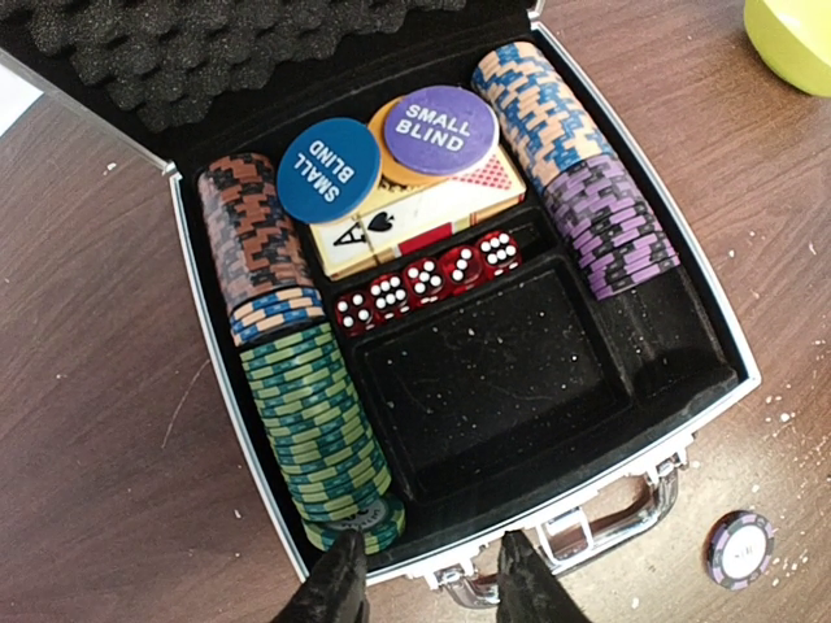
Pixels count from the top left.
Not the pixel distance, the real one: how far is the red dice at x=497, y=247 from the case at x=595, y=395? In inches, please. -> Best guess: 3.0 inches.
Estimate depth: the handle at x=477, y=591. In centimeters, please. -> Estimated at 15.8 centimeters.
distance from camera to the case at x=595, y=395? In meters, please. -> Depth: 0.177 meters.
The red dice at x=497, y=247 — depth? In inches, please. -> 7.0 inches from the camera.
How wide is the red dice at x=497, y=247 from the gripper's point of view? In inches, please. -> Probably around 0.6 inches.
